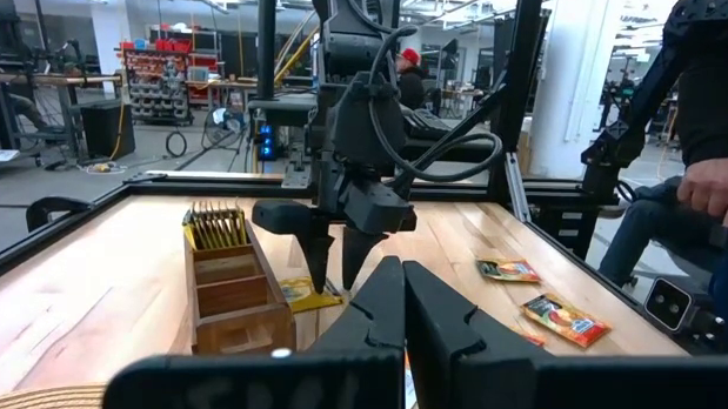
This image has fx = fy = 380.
The point at (476, 320) is at a depth of 7 cm.
Comparing the long brown wooden compartment tray at (233, 293) with the point at (488, 329), the nearer to the camera is the point at (488, 329).
Checking the point at (669, 339) against the point at (227, 192), the one with less depth is the point at (669, 339).
Of the two, the point at (164, 286) and the point at (107, 349), the farther is the point at (164, 286).
Measured from the camera, the point at (665, 328) is 46 cm away.
